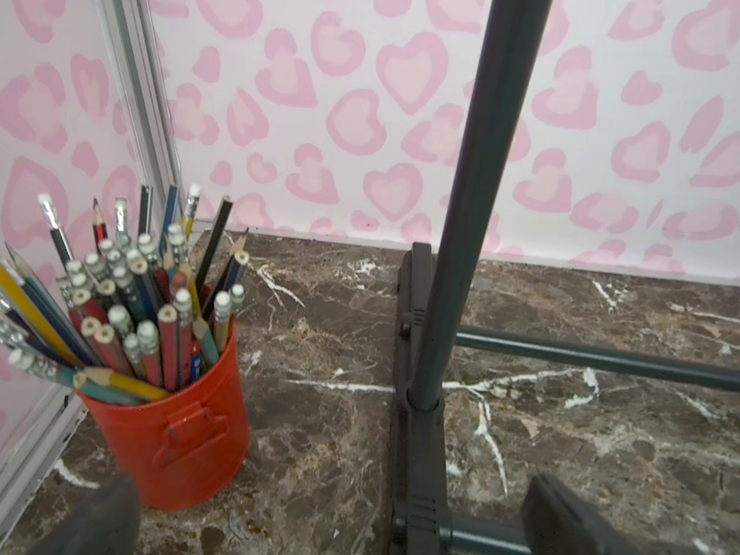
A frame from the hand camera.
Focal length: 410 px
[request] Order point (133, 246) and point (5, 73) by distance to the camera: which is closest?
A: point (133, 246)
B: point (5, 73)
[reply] A
